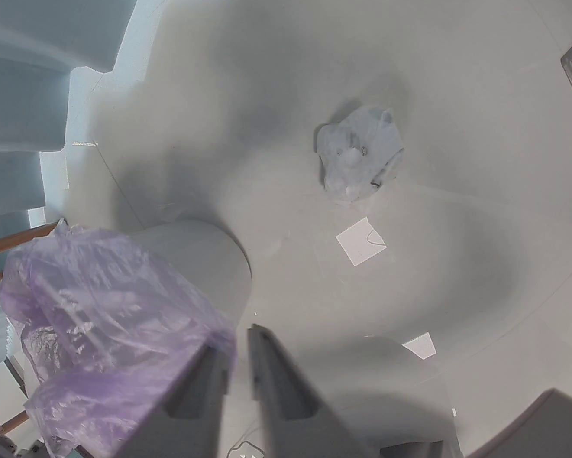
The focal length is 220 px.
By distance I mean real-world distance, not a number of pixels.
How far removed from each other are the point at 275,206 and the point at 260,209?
20 mm

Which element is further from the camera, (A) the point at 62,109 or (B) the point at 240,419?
(B) the point at 240,419

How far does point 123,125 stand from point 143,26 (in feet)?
0.596

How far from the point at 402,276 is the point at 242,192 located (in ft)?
0.793

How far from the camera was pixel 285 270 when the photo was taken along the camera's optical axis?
316 mm

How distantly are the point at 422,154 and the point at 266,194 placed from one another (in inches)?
8.06

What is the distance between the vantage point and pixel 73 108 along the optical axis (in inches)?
11.20

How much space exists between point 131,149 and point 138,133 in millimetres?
29

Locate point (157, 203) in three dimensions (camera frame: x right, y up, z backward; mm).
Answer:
(-205, 41, -319)

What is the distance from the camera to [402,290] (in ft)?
0.946

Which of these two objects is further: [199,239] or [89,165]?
[89,165]

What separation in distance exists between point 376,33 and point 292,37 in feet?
0.360

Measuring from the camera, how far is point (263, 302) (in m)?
0.334

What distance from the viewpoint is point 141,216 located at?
330 millimetres

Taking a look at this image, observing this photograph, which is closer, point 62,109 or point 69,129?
point 62,109

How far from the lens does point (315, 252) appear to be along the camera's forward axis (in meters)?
0.302

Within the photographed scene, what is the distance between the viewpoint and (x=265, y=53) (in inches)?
9.59

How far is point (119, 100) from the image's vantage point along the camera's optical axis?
10.95 inches

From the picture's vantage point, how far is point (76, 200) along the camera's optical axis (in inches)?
13.38

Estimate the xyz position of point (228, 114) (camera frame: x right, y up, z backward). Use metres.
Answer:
(-0.073, 0.154, -0.271)

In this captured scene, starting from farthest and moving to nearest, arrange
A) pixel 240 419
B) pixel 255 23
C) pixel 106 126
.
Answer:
1. pixel 240 419
2. pixel 106 126
3. pixel 255 23

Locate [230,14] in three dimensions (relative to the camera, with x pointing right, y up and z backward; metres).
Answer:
(-0.064, 0.303, -0.230)

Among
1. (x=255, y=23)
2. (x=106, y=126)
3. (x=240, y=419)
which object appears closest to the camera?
(x=255, y=23)
